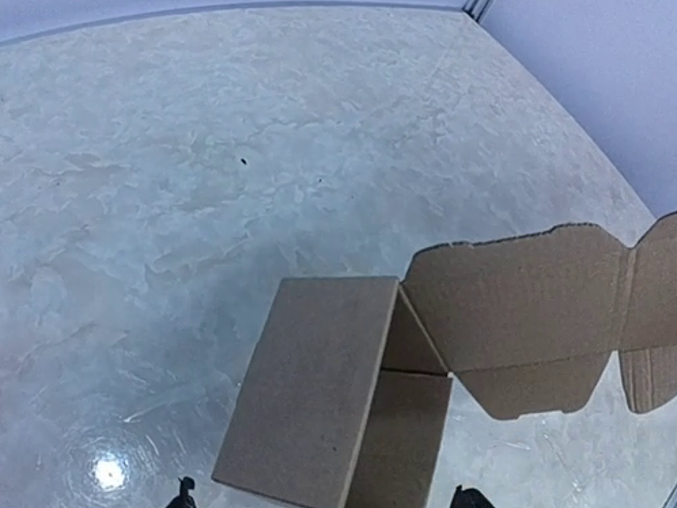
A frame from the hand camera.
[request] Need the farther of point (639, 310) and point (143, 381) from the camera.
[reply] point (143, 381)
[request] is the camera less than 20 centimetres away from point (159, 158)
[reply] nope
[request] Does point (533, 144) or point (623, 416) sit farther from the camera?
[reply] point (533, 144)
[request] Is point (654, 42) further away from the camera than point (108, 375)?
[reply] yep
